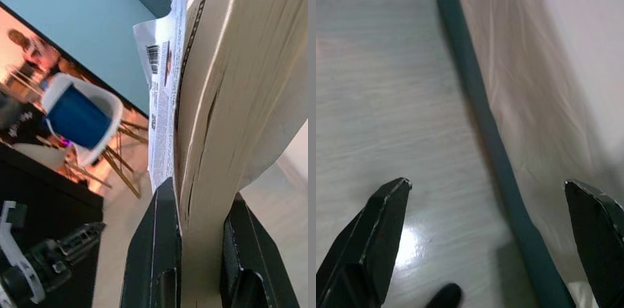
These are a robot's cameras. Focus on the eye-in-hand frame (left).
Question: What's the distance to pixel (53, 280) from the camera position? Give it in millimetres. Digits only.
Answer: 359

Question: Please tell me the depth of pixel (9, 210) as seen from the camera. Give it in millimetres. Digits only.
Answer: 382

Question: Find the distance between pixel (238, 121) and the camera. Give it in millimetres. Digits only.
Answer: 61

Question: I want to know how far pixel (254, 24) is from pixel (231, 104). Give it in millimetres. Digits only.
Answer: 17

Question: Give me the depth of pixel (32, 286). Give it in millimetres. Digits only.
Answer: 346

Question: How far apart, point to point, are pixel (238, 121) and pixel (9, 210)? Give it in millimetres. Digits only.
Answer: 394

